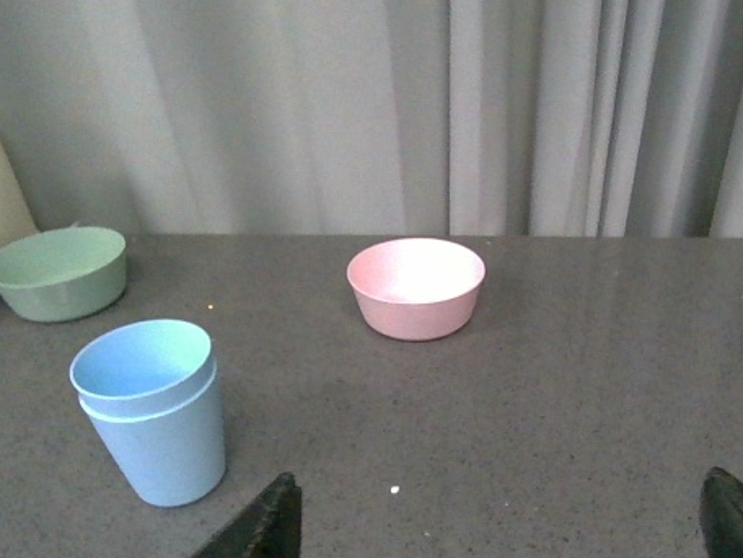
How close are the fingertips to the cup at x=157, y=456, distance-wise, in millimeters? -> 330 mm.
